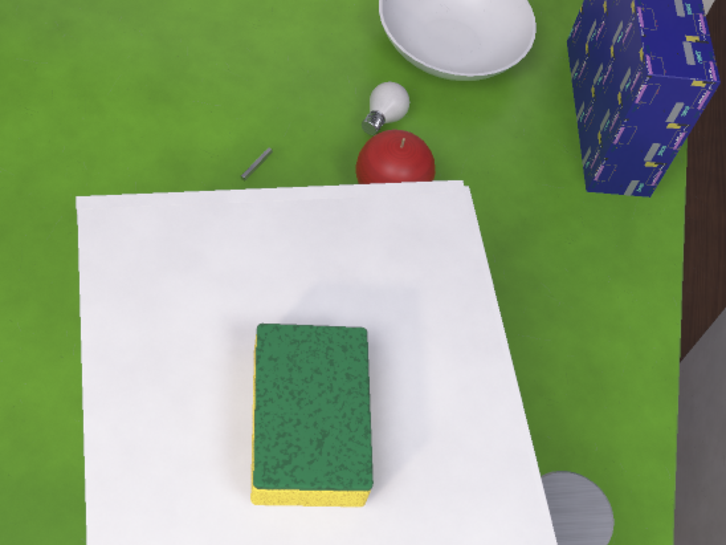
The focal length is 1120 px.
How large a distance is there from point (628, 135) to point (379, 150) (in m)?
0.218

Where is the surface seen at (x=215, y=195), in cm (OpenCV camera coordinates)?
(-9.5, -5.0, 72.2)

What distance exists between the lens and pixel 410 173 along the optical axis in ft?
3.120

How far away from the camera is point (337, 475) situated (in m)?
0.601

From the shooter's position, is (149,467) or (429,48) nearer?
(149,467)

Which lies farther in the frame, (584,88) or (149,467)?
(584,88)

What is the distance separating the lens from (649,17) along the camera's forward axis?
3.081 feet

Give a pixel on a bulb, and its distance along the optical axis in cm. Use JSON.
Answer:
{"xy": [386, 106], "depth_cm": 102.2}

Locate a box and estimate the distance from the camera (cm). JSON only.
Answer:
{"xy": [639, 68], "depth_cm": 92.5}

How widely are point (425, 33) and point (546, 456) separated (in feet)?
1.481

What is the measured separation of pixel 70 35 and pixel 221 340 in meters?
0.504

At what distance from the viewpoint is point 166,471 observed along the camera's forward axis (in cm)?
62.1

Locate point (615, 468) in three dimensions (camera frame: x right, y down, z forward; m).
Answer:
(0.202, 0.157, 0.896)

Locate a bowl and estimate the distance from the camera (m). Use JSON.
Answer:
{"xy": [456, 19], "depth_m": 1.130}

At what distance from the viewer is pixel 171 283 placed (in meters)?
0.684

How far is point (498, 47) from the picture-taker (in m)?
1.112

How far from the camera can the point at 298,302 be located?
690 millimetres

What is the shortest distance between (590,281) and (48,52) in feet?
1.767

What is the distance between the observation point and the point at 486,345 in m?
0.693

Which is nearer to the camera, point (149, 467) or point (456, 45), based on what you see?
point (149, 467)

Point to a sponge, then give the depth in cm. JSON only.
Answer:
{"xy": [310, 417], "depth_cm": 61.6}
